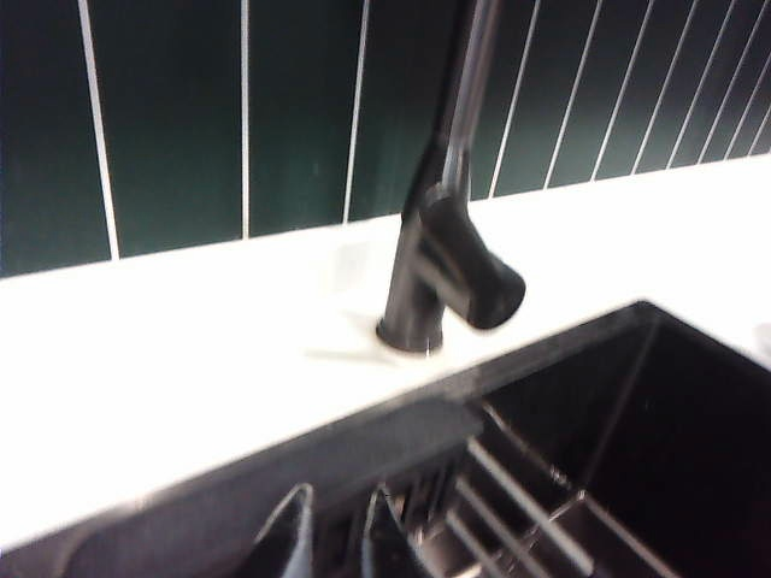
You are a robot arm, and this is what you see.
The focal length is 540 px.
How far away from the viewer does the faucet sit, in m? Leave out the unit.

0.31

